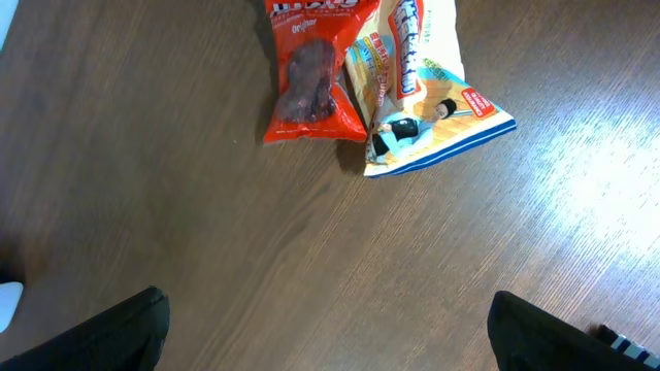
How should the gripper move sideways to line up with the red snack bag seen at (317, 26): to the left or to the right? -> left
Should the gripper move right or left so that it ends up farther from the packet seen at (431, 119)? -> left
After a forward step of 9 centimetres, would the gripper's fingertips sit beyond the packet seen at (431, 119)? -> no
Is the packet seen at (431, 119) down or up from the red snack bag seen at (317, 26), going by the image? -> down
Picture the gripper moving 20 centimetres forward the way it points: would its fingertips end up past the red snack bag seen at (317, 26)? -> no
